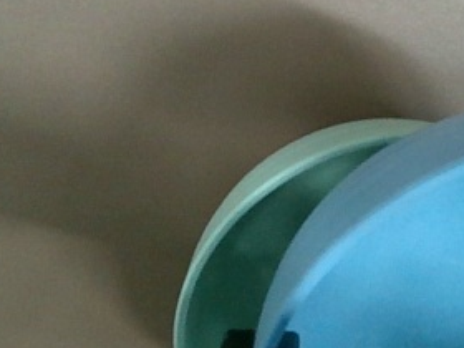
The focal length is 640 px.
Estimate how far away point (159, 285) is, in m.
0.247
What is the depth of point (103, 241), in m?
0.235
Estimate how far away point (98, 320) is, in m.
0.249
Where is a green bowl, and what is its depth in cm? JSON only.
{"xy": [246, 241], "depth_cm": 21.2}
